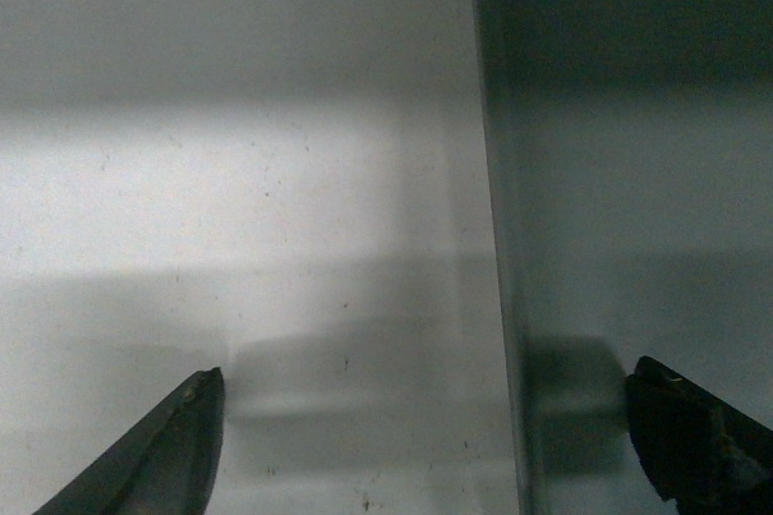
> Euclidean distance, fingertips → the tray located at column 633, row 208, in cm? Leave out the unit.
6.1
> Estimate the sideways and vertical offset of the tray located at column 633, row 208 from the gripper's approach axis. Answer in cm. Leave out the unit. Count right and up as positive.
[4.8, 2.4]
